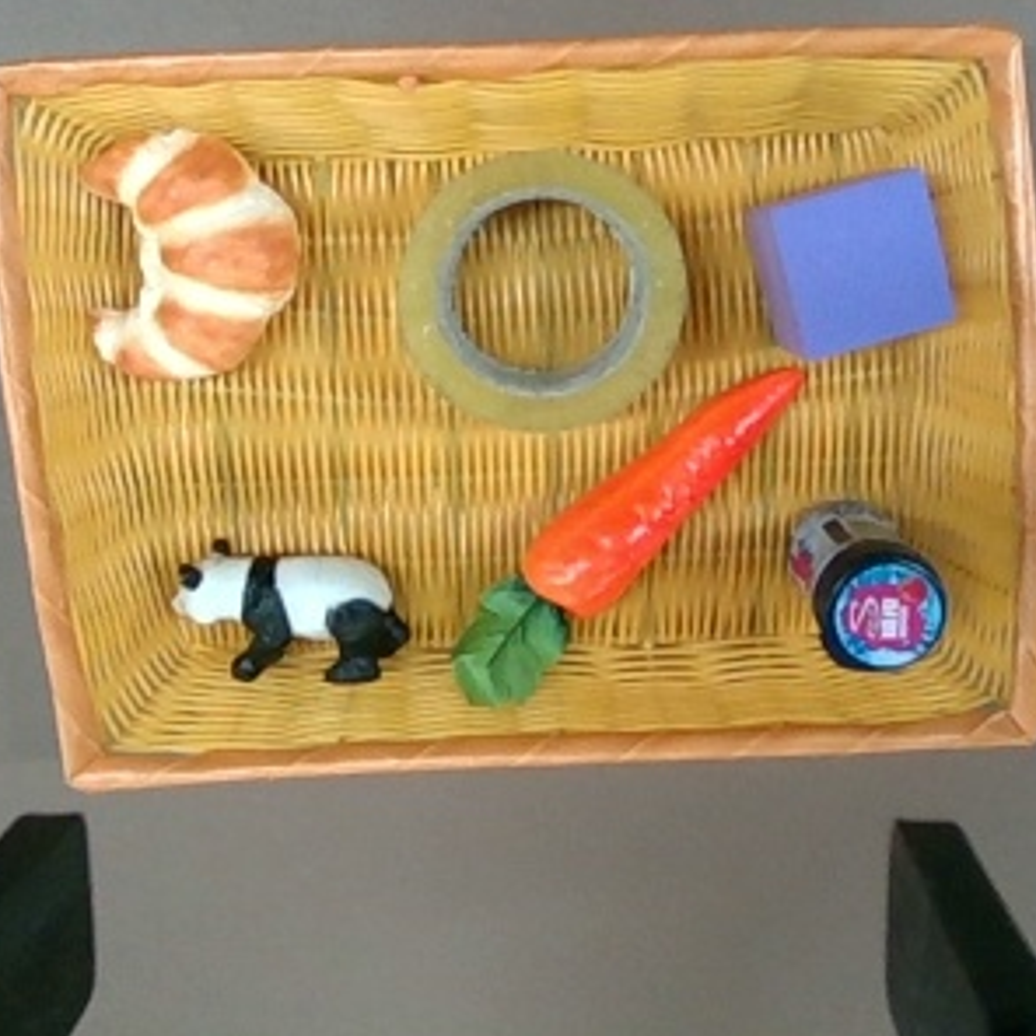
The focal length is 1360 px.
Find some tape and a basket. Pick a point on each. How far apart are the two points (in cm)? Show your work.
Tape: at (537, 400), depth ≈ 53.6 cm
Basket: at (309, 453), depth ≈ 58.3 cm
Offset in the image plane ≈ 10.1 cm
Depth offset = 58.3 - 53.6 = 4.7 cm
Distance = sqrt(offset in the image plane^2 + depth offset^2) = sqrt(10.1^2 + 4.7^2) = 11.1 cm
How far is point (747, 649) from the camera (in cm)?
59.0
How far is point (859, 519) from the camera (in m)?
0.568
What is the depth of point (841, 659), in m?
0.512
